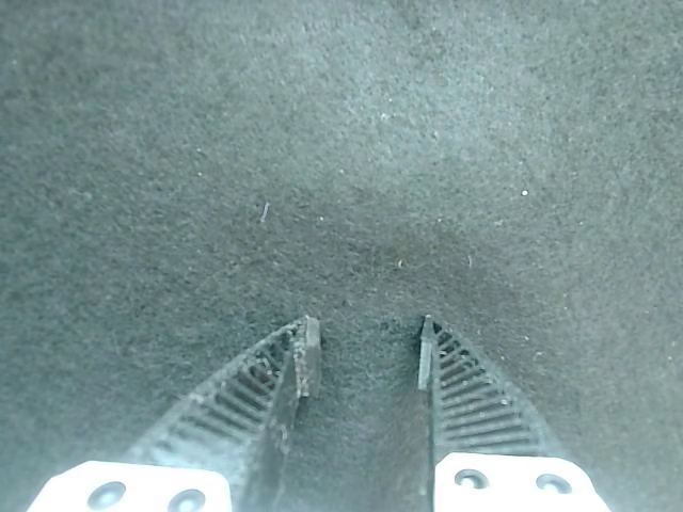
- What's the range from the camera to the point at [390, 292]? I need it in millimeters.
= 136
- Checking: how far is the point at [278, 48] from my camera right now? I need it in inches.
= 5.1
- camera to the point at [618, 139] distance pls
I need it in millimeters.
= 124
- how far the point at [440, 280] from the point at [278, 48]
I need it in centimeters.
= 7.7
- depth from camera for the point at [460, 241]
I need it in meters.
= 0.136
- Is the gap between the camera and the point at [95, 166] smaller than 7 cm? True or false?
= false
